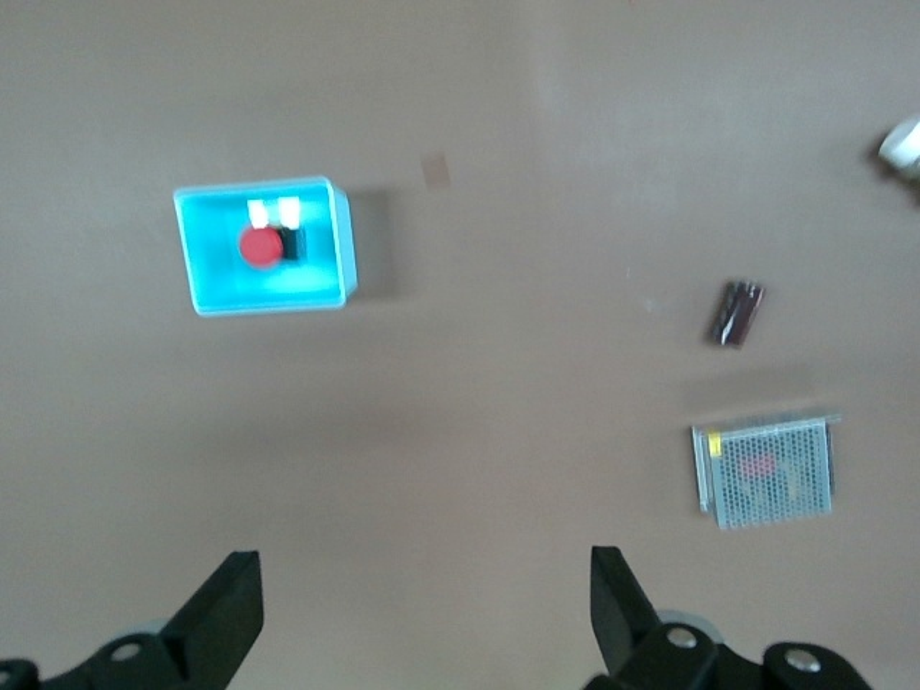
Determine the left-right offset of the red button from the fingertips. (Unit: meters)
0.167 left

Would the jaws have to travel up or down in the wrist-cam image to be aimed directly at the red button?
up

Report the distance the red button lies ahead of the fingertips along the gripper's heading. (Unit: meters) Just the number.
0.330

